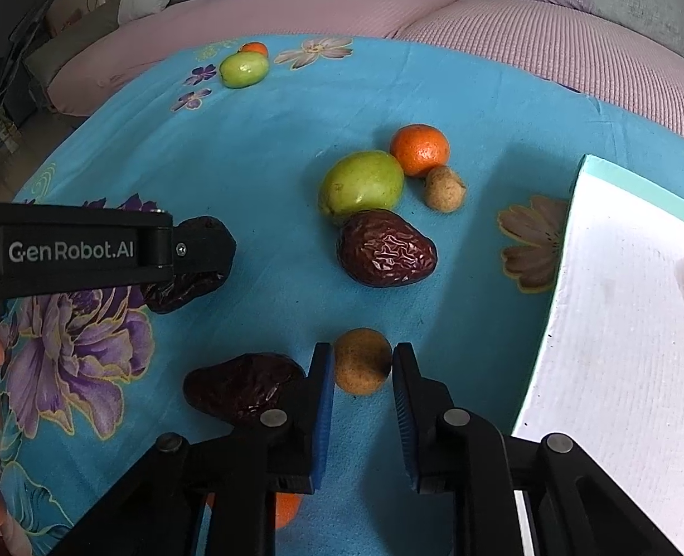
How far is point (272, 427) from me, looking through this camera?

7.5 cm

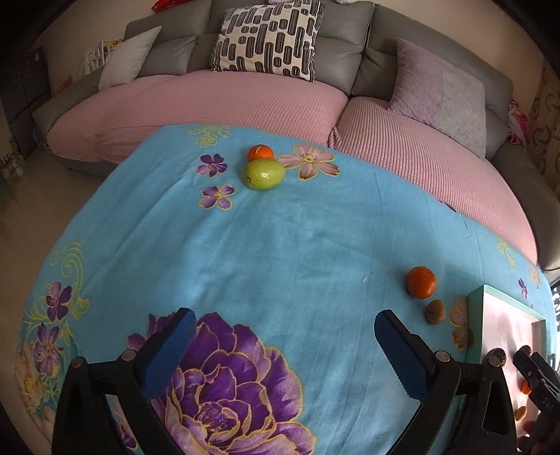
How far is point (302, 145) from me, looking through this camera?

30.8 cm

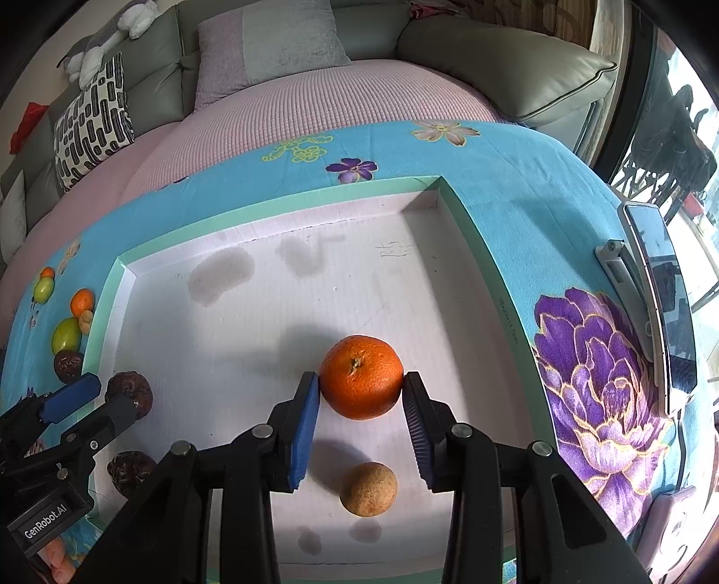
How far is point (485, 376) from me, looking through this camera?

13.6 cm

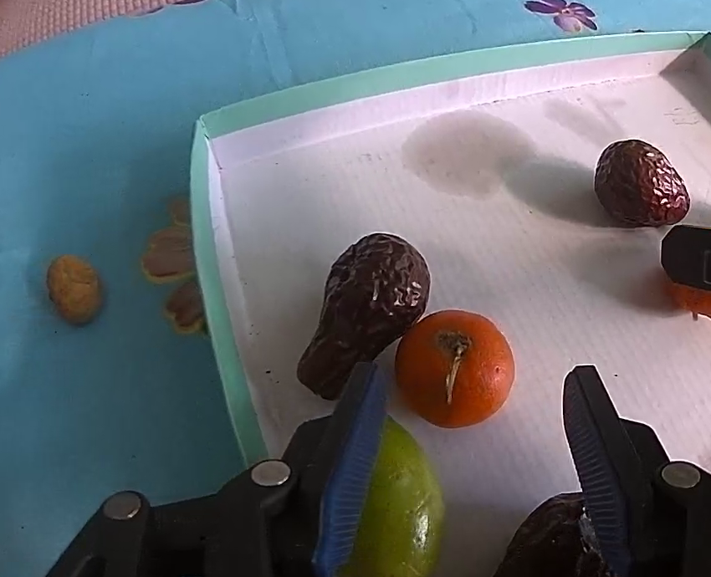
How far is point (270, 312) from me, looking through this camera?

18.5 cm

